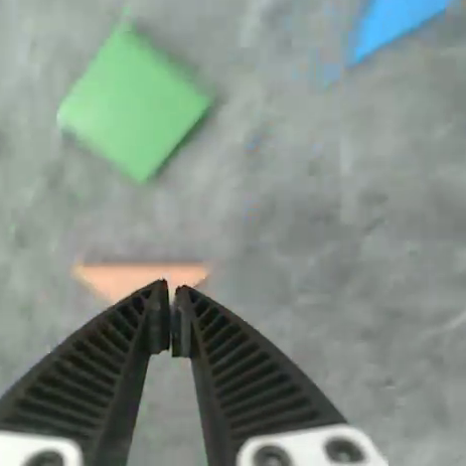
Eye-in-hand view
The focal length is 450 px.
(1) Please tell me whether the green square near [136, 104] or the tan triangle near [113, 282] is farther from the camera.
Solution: the tan triangle
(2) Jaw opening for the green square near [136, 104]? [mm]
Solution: approx. 34 mm
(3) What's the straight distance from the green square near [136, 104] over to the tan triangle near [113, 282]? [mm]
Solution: approx. 64 mm
